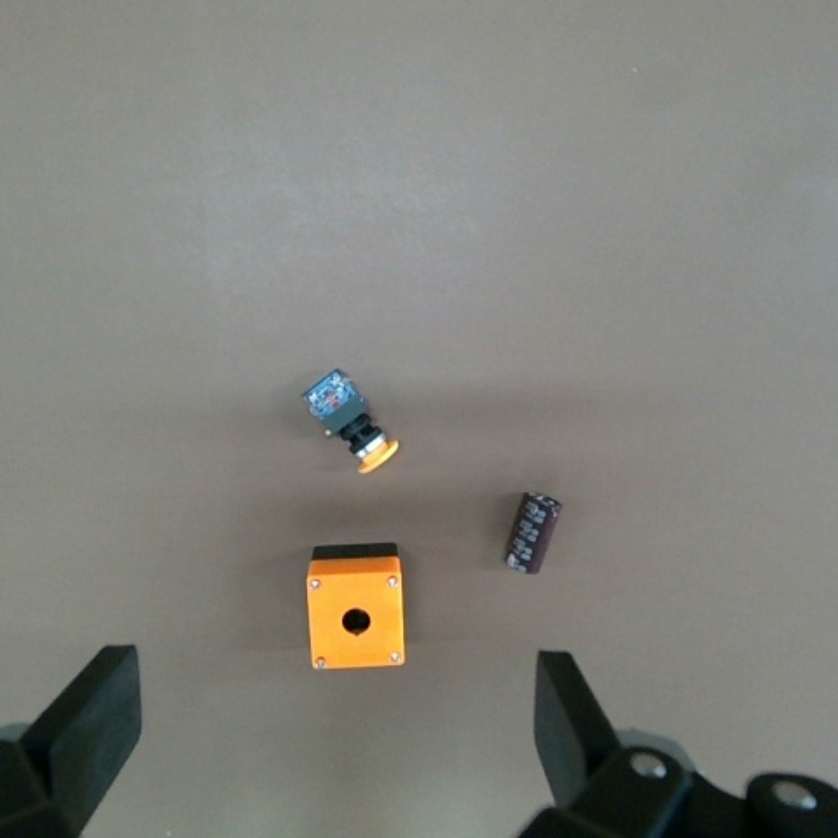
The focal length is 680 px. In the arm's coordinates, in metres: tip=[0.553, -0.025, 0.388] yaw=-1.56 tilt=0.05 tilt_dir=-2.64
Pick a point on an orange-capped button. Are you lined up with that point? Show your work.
Orange-capped button: at (351, 425)
Spot straight below the gripper: (358, 424)
Error right in the image ≈ -0.006 m
Error up in the image ≈ -0.001 m
Image right, in the arm's axes = (cos(yaw), sin(yaw)) = (cos(-1.56), sin(-1.56)) = (0.011, -1.000)
Image up, in the arm's axes = (-sin(yaw), cos(yaw)) = (1.000, 0.011)
Move = error right × image right + error up × image up = -0.006 × (0.011, -1.000) + (-0.001) × (1.000, 0.011) = (-0.001, 0.006) m
New position = tip + move = (0.553, -0.025) + (-0.001, 0.006) = (0.552, -0.019) m
Length of the move = √((-0.001)² + 0.006²) = 0.006 m
Lined up (within 0.02 m)? 0.006 < 0.02, so yes
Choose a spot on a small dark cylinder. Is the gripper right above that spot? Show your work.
Small dark cylinder: at (533, 533)
Spot straight below the gripper: (358, 424)
Error right in the image ≈ 0.138 m
Error up in the image ≈ -0.091 m
Image right, in the arm's axes = (cos(yaw), sin(yaw)) = (cos(-1.56), sin(-1.56)) = (0.011, -1.000)
Image up, in the arm's axes = (-sin(yaw), cos(yaw)) = (1.000, 0.011)
Move = error right × image right + error up × image up = 0.138 × (0.011, -1.000) + (-0.091) × (1.000, 0.011) = (-0.089, -0.139) m
New position = tip + move = (0.553, -0.025) + (-0.089, -0.139) = (0.464, -0.164) m
Length of the move = √((-0.089)² + (-0.139)²) = 0.165 m
Lined up (within 0.02 m)? 0.165 ≥ 0.02, so no
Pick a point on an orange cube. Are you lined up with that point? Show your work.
Orange cube: at (353, 611)
Spot straight below the gripper: (358, 424)
Error right in the image ≈ -0.007 m
Error up in the image ≈ -0.149 m
Image right, in the arm's axes = (cos(yaw), sin(yaw)) = (cos(-1.56), sin(-1.56)) = (0.011, -1.000)
Image up, in the arm's axes = (-sin(yaw), cos(yaw)) = (1.000, 0.011)
Move = error right × image right + error up × image up = -0.007 × (0.011, -1.000) + (-0.149) × (1.000, 0.011) = (-0.149, 0.005) m
New position = tip + move = (0.553, -0.025) + (-0.149, 0.005) = (0.404, -0.020) m
Length of the move = √((-0.149)² + 0.005²) = 0.149 m
Lined up (within 0.02 m)? 0.149 ≥ 0.02, so no
